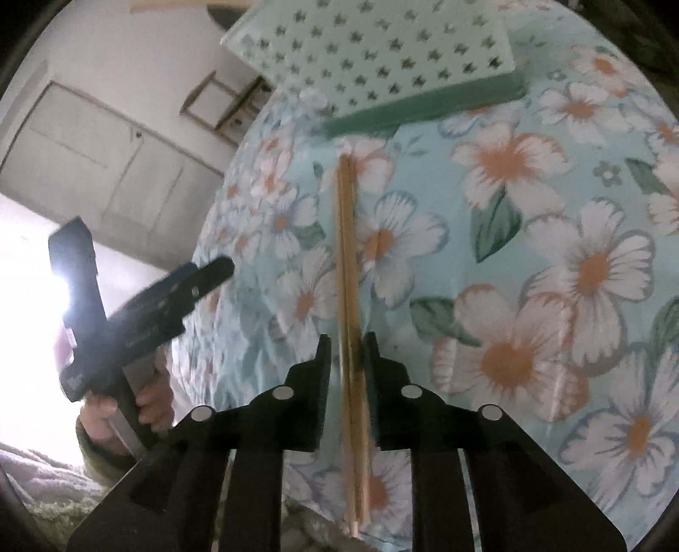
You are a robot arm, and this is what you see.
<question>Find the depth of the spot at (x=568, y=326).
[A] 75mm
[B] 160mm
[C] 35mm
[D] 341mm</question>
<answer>[A] 75mm</answer>
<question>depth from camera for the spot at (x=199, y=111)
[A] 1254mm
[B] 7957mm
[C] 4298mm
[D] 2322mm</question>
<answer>[A] 1254mm</answer>
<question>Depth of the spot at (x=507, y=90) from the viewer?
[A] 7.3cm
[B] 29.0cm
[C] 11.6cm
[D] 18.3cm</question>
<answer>[C] 11.6cm</answer>
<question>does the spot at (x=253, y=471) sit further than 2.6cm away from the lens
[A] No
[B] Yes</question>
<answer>[B] Yes</answer>
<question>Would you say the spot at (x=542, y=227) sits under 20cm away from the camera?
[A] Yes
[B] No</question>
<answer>[A] Yes</answer>
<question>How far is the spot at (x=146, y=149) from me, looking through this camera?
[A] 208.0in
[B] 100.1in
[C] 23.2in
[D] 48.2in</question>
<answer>[D] 48.2in</answer>
